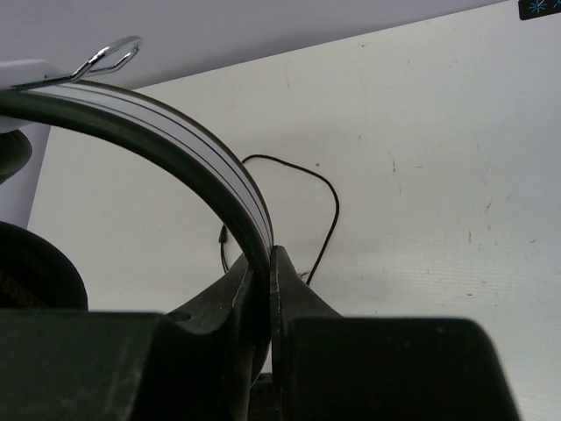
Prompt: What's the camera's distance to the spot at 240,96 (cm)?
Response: 62.4

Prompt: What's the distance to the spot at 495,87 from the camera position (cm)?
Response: 44.6

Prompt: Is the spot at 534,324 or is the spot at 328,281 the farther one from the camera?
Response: spot at 328,281

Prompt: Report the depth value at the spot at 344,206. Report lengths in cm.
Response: 49.3

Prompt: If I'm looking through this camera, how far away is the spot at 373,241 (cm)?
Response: 46.4

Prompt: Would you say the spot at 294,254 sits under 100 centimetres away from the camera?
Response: Yep

